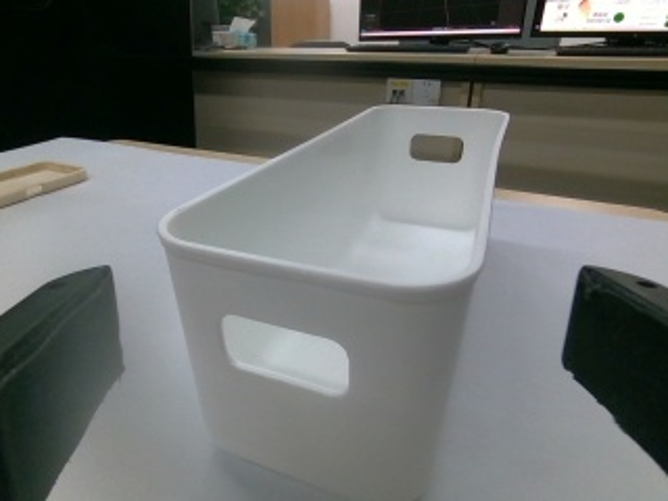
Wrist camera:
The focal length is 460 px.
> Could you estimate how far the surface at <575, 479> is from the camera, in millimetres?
184
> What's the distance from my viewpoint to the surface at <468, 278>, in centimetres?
11.3
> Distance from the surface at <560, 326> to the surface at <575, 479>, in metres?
0.105
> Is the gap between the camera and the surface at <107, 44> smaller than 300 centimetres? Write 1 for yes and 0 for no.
1
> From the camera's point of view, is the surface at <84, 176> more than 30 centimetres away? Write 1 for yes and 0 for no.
1
